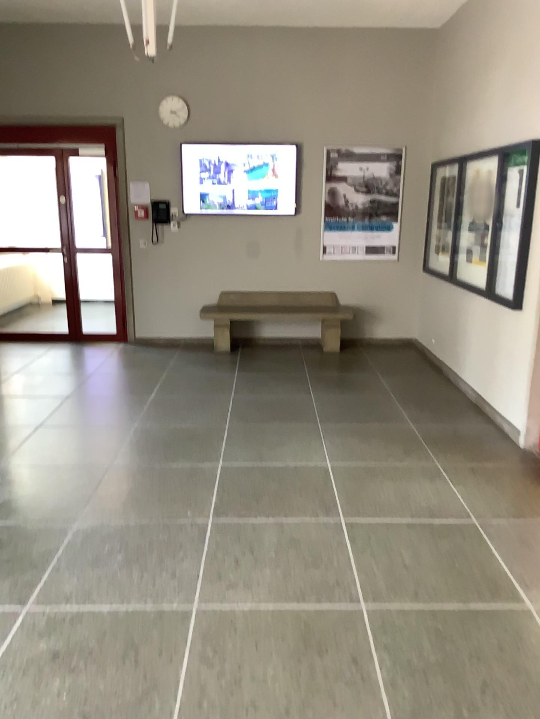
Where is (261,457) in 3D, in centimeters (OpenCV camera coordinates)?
(-5, 68, 383)

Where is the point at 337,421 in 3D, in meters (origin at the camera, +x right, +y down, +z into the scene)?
(0.51, 0.52, 4.45)

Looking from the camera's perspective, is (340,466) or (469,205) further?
(469,205)

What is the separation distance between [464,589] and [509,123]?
10.8 ft

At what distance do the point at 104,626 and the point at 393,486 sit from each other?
180 cm

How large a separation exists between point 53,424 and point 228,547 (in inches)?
82.6

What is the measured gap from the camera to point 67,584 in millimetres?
2568

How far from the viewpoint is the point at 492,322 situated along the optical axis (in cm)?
466

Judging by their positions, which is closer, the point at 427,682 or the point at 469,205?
the point at 427,682

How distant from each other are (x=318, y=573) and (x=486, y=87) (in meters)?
3.90

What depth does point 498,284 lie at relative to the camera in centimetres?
455

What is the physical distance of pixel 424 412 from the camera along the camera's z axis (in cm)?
462

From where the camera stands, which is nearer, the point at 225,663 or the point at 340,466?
the point at 225,663

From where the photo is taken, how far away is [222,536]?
2.93 meters

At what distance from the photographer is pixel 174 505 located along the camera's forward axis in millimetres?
3221

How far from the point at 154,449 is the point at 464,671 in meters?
2.38

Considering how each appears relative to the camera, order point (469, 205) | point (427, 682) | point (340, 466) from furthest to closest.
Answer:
point (469, 205), point (340, 466), point (427, 682)

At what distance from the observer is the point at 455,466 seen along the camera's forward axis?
12.2 ft

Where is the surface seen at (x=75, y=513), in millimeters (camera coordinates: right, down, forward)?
(-1013, 854, 3131)

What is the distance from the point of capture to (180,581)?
259 centimetres

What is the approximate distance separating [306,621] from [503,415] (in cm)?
264

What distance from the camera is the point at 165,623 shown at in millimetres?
2330

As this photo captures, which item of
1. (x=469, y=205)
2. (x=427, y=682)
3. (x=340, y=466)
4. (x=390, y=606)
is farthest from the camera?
(x=469, y=205)
